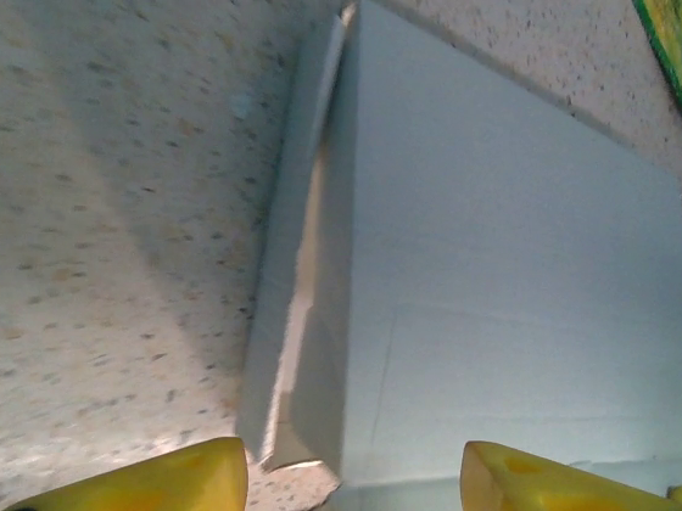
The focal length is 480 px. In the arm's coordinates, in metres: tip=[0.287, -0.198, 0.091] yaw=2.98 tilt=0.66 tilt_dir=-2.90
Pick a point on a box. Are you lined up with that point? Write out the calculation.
Box: at (506, 304)
Spot straight below the gripper: (215, 348)
Error right in the picture ≈ 0.072 m
Error up in the picture ≈ 0.017 m
Picture right, in the arm's axes = (cos(yaw), sin(yaw)) = (cos(2.98), sin(2.98)) = (-0.987, 0.161)
Picture up, in the arm's axes = (-sin(yaw), cos(yaw)) = (-0.161, -0.987)
Move = error right × picture right + error up × picture up = 0.072 × (-0.987, 0.161) + 0.017 × (-0.161, -0.987) = (-0.074, -0.005) m
Goal = tip + move = (0.287, -0.198) + (-0.074, -0.005) = (0.213, -0.203) m
Length of the move = √((-0.074)² + (-0.005)²) = 0.074 m
Lined up (within 0.02 m)? 0.074 ≥ 0.02, so no
